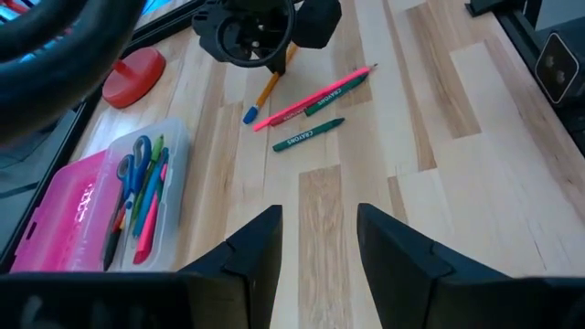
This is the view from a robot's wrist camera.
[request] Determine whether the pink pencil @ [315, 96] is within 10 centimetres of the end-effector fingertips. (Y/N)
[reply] N
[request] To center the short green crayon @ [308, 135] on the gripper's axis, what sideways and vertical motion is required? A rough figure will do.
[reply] The sideways and vertical offset from the gripper's axis to the short green crayon @ [308, 135] is 1 centimetre right and 3 centimetres down.
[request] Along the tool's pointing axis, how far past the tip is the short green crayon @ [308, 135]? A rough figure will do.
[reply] Along the gripper's pointing direction, the short green crayon @ [308, 135] lies ahead of the fingertips by 24 centimetres.
